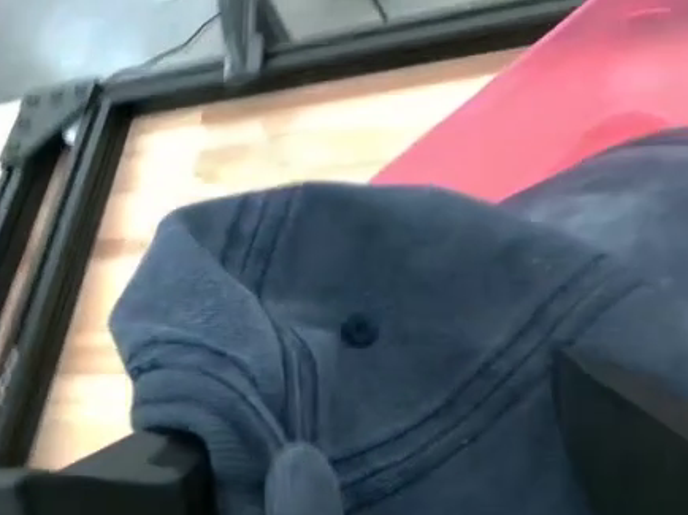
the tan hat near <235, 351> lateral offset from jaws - not in this picture
lateral correction for the blue hat near <474, 358> - 0.9 centimetres right
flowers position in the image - no flowers in view
